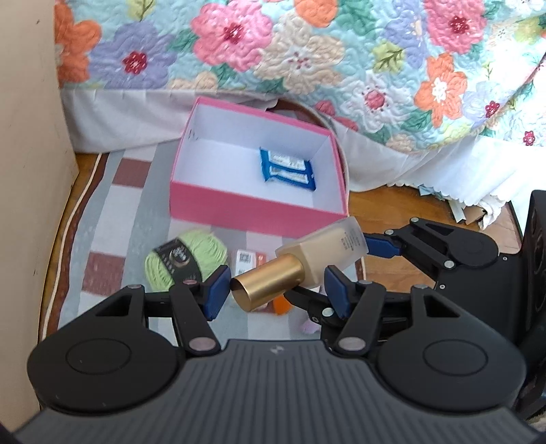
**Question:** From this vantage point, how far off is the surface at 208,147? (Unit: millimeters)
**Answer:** I'd estimate 513 millimeters.

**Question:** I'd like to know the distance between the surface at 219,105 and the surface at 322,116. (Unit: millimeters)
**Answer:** Just about 216 millimeters.

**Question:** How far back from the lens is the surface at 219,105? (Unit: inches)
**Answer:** It's about 17.4 inches away.

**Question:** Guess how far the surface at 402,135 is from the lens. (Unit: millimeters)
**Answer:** The surface at 402,135 sits about 468 millimeters away.

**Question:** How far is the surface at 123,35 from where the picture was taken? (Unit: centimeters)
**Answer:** Somewhere near 28.2 centimeters.

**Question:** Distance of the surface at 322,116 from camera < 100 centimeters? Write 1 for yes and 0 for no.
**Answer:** 1

